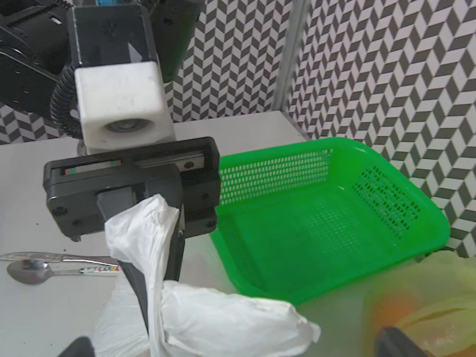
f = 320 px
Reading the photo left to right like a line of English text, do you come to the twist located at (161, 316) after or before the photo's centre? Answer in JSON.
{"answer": "before"}
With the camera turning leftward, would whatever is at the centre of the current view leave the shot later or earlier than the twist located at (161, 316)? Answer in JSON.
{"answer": "earlier"}
